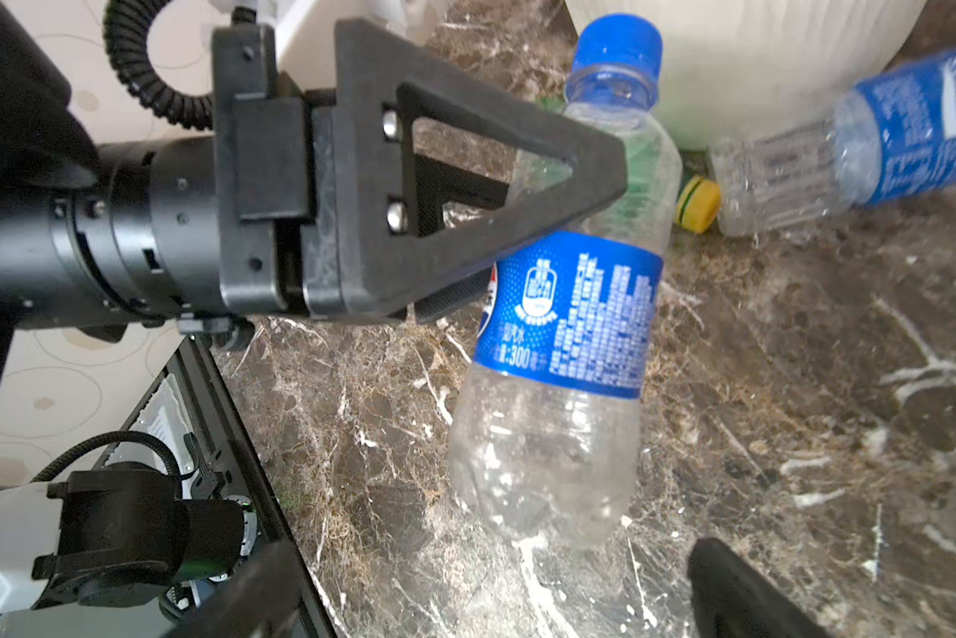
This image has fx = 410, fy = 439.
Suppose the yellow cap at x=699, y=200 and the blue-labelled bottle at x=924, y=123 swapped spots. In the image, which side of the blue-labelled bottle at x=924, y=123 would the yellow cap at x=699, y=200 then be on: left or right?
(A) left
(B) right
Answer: (B) right
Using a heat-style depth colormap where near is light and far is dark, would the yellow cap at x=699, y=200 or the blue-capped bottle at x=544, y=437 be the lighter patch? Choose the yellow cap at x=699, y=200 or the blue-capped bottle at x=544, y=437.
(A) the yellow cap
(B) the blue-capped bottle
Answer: (B) the blue-capped bottle
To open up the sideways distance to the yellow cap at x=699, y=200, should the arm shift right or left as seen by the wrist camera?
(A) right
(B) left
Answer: (B) left
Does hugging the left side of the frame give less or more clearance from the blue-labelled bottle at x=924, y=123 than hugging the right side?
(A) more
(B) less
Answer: (A) more
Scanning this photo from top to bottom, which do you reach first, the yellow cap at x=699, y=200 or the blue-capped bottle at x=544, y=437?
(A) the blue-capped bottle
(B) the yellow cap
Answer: (B) the yellow cap
